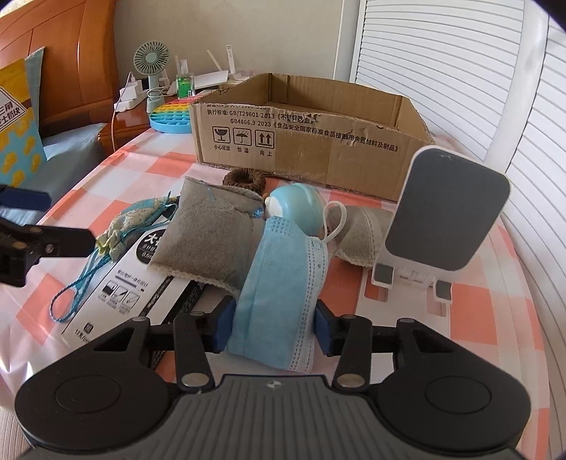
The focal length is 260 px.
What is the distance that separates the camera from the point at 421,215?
5.30 inches

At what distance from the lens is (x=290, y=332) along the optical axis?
12.0 cm

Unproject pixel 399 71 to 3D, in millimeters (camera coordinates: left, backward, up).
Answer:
(-354, -559, 481)

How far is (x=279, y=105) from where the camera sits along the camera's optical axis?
17.19 inches

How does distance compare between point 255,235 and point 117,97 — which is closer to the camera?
point 255,235

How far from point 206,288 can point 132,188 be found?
17.1 cm

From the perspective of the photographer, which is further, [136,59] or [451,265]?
[136,59]

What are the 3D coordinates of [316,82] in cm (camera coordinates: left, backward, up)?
(-7.6, -40.2, 28.5)

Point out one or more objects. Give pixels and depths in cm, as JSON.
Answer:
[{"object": "blue toy", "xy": [294, 205], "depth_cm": 18.6}, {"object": "blue face mask", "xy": [283, 283], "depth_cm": 12.6}, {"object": "cardboard box", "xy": [304, 142], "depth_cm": 24.1}, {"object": "checked table", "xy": [495, 301], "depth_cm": 16.8}]

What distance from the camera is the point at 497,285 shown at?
0.592 feet

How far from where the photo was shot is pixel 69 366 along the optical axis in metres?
0.05

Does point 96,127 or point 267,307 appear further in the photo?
point 96,127

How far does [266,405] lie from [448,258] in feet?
0.51

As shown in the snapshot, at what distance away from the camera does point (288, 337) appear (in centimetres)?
12.0

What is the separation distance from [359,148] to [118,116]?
73.1cm

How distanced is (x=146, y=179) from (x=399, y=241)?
276 millimetres

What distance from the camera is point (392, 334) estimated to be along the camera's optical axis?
8.3cm

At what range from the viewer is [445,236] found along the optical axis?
13.7 centimetres
